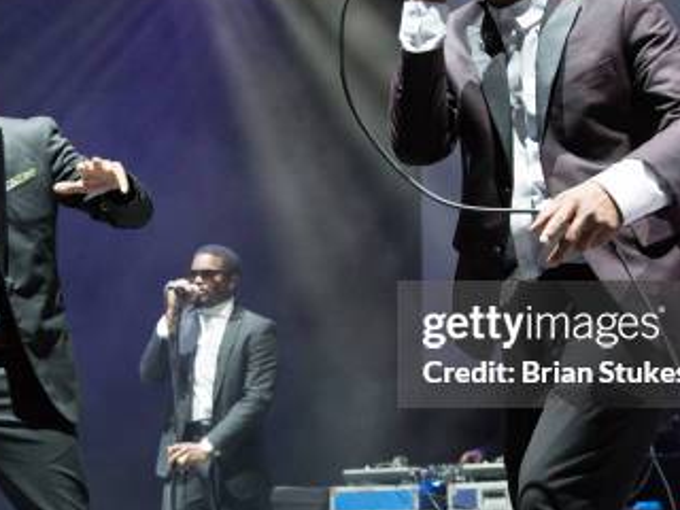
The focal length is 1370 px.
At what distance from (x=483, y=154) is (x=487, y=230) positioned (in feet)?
0.57

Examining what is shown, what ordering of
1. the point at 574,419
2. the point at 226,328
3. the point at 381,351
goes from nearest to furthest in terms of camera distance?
the point at 574,419 → the point at 226,328 → the point at 381,351

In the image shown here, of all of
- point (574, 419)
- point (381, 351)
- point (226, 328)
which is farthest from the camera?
point (381, 351)

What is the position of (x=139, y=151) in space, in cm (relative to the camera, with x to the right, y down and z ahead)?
(-135, -69, 915)

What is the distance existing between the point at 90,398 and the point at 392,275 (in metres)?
2.35

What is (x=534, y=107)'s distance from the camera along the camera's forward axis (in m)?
2.62

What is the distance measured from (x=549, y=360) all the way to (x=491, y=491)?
10.9 feet

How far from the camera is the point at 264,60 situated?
8.75 m

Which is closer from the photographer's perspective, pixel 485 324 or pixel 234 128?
pixel 485 324

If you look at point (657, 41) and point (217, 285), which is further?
point (217, 285)

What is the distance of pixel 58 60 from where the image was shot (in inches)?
363

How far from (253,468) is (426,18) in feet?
14.5

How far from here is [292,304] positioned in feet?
28.4

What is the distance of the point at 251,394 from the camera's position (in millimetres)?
6731

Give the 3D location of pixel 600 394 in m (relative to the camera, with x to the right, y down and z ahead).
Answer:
(0.45, 0.24, 2.41)

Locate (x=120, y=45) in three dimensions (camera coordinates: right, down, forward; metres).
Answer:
(-1.48, -1.41, 9.13)

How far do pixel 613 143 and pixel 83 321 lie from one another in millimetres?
7108

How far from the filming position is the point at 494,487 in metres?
5.75

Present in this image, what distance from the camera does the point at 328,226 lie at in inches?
335

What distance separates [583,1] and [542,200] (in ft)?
1.41

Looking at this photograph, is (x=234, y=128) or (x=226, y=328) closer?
(x=226, y=328)

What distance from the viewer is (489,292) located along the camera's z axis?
8.52 feet

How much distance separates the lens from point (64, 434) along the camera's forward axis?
3.45 meters
